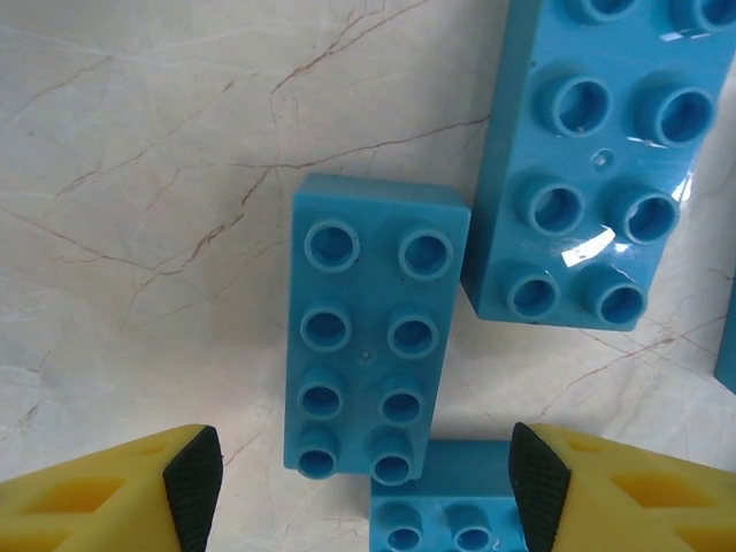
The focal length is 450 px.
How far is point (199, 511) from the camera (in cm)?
8.3
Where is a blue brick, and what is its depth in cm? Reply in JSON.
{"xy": [461, 505], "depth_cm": 10.6}
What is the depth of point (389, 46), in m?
0.086
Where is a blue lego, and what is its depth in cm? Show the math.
Location: (376, 246)
Opposite edges: (289, 323), (446, 338)
Size in the image = sqrt((446 - 289)**2 + (338 - 323)**2) = 158 px
Real size ~ 3.0 cm
Distance from the camera = focal length * real size / size in the image = 450 * 3.0 / 158 = 8.5 cm
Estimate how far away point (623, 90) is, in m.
0.070
